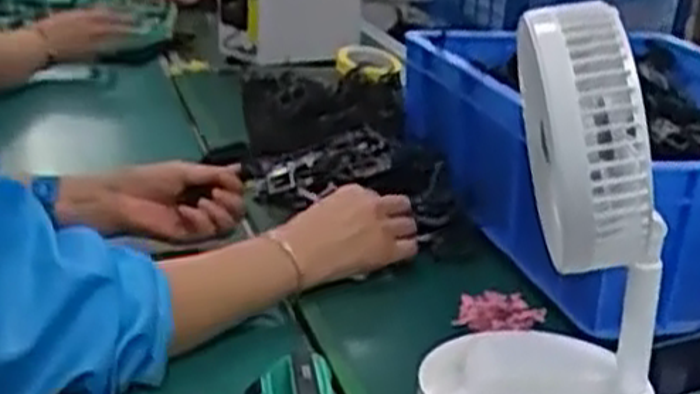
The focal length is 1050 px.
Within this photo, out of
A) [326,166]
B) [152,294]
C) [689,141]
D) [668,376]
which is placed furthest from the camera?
[326,166]

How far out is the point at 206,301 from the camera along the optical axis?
0.815 m

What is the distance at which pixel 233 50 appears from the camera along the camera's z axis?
4.442 feet

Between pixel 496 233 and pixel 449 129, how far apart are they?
0.106 metres

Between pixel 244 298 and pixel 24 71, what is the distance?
63.2cm

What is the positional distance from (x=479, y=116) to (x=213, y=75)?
512 mm

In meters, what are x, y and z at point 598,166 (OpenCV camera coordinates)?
(0.130, -0.016, 0.543)

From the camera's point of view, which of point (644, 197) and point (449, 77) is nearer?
point (644, 197)

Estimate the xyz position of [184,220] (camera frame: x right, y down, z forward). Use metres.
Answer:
(-0.143, 0.021, 0.934)

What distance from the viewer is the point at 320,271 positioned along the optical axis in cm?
86.4

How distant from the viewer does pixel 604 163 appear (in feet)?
1.778

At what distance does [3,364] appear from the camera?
646mm

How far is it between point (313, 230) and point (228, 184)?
141 mm

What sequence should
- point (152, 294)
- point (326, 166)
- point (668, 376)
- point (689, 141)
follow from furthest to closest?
point (326, 166)
point (689, 141)
point (668, 376)
point (152, 294)

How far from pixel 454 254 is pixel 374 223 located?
11.2cm

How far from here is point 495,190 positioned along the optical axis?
0.932m

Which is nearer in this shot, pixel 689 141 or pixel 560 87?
pixel 560 87

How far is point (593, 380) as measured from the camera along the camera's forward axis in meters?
0.681

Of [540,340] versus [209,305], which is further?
[209,305]

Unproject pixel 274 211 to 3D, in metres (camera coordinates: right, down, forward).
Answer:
(-0.071, 0.014, 0.999)

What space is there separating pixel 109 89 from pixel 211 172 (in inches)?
14.81

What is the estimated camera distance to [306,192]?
1006 mm

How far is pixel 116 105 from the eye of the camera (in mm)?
1256
